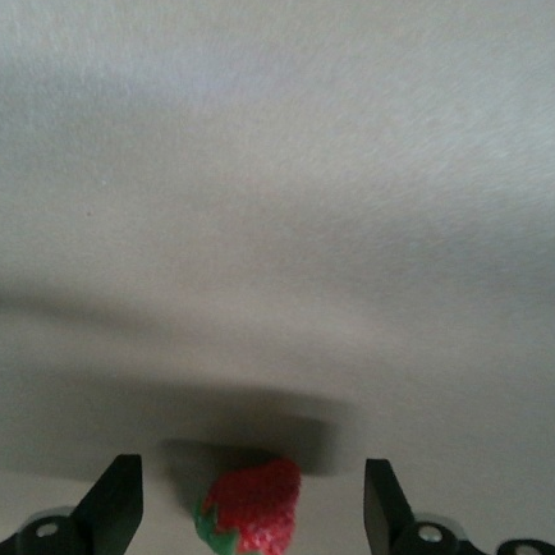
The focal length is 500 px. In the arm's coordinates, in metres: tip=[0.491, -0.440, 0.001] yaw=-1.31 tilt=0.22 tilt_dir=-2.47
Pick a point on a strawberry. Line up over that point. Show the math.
Strawberry: at (244, 519)
Spot straight below the gripper: (252, 496)
Gap right in the picture ≈ -0.003 m
Gap up in the picture ≈ 0.005 m (measured parallel to the ground, though from here the point appears below the landing spot)
Picture right, in the arm's axes = (cos(yaw), sin(yaw)) = (cos(-1.31), sin(-1.31)) = (0.258, -0.966)
Picture up, in the arm's axes = (-sin(yaw), cos(yaw)) = (0.966, 0.258)
Move = gap right × picture right + gap up × picture up = -0.003 × (0.258, -0.966) + 0.005 × (0.966, 0.258) = (0.004, 0.004) m
Goal = tip + move = (0.491, -0.440) + (0.004, 0.004) = (0.495, -0.436) m
Length of the move = √(0.004² + 0.004²) = 0.006 m
Lined up already (within 0.02 m)? 0.006 < 0.02, so yes
